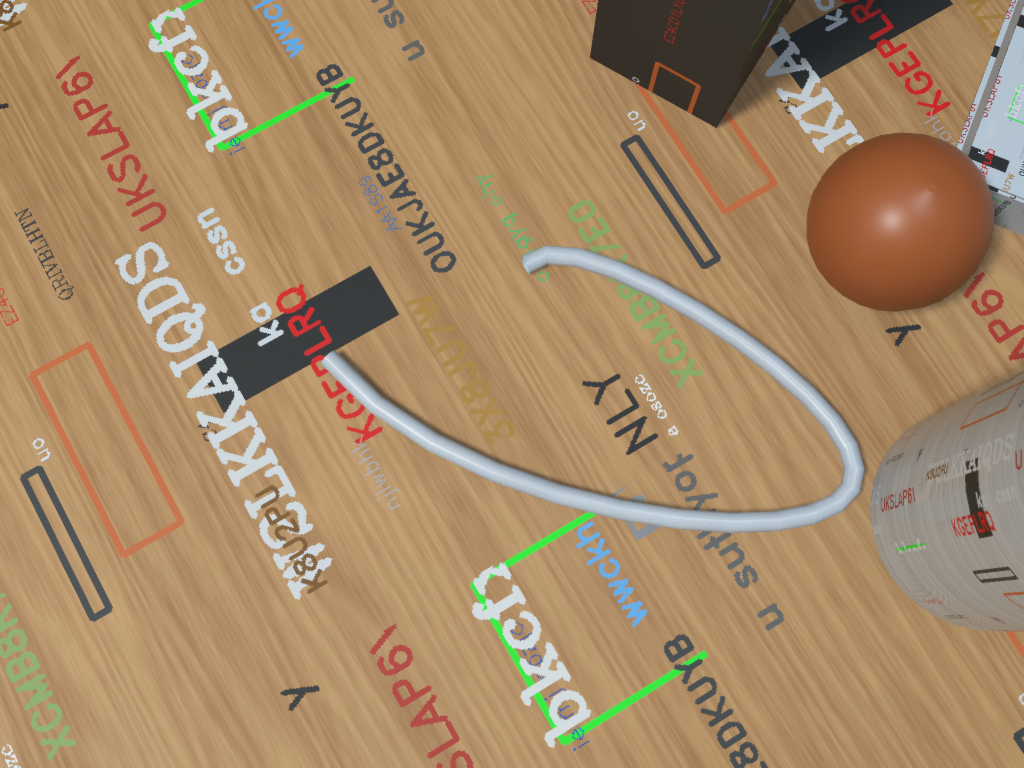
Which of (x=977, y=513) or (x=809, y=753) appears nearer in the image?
(x=977, y=513)

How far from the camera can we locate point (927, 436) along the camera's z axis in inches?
12.39

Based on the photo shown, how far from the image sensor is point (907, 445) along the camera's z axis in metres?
0.33

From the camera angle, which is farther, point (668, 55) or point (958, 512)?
point (668, 55)

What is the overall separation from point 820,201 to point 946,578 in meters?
0.12

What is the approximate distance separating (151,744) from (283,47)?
0.796 feet

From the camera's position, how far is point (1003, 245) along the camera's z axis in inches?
14.69

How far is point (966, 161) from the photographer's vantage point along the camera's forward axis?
326 millimetres

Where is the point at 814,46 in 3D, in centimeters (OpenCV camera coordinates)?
(11.0, -12.3, 39.0)

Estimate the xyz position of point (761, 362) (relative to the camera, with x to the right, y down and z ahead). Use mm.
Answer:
(83, -7, 358)

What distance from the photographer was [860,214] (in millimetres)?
323

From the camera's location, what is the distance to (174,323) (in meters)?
0.36

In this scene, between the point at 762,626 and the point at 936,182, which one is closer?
the point at 936,182

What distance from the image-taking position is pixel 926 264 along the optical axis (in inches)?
12.64

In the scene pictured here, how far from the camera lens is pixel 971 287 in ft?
1.21

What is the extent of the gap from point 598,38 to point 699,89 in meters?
0.04

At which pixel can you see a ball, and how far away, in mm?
(900, 221), 318 mm

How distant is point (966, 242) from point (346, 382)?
0.651 feet
